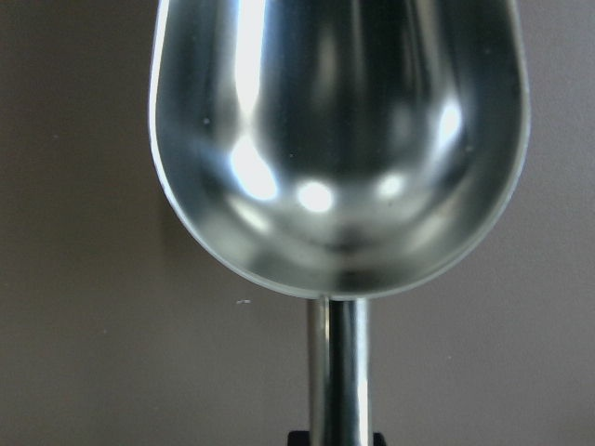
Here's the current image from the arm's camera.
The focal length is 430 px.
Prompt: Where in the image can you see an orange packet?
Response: I can't find the orange packet in this picture.

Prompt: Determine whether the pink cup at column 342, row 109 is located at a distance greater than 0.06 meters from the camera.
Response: I can't tell, because I don't see any pink cup.

Prompt: How far do you reckon point column 103, row 295 is from point column 198, row 112?
Response: Around 0.096 meters.

Prompt: What's the depth of the scoop at column 339, row 140 in this frame?
Response: 0.132 meters or so.

